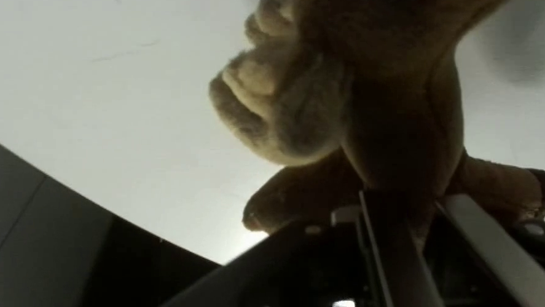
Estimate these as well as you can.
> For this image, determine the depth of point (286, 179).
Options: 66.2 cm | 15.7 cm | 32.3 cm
15.7 cm
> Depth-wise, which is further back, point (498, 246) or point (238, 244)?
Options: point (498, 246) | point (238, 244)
point (238, 244)
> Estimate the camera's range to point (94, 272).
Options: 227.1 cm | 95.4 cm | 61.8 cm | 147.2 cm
95.4 cm
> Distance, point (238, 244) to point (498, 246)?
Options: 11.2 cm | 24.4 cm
24.4 cm
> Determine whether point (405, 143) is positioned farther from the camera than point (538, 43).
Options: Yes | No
No
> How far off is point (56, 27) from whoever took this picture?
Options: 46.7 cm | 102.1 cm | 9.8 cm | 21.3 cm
21.3 cm
